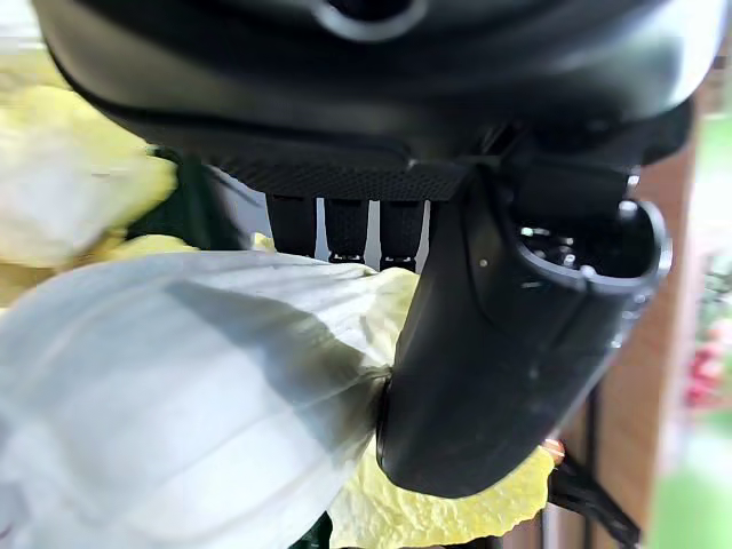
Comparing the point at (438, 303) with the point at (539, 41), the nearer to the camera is the point at (539, 41).
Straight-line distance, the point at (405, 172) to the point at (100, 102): 50 mm.
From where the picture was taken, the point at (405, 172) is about 68 mm away.
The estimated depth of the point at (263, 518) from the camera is 80 mm.
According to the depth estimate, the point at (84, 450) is 66 mm from the camera.
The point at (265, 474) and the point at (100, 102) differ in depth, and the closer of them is the point at (100, 102).
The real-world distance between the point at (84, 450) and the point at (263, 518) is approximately 40 mm.
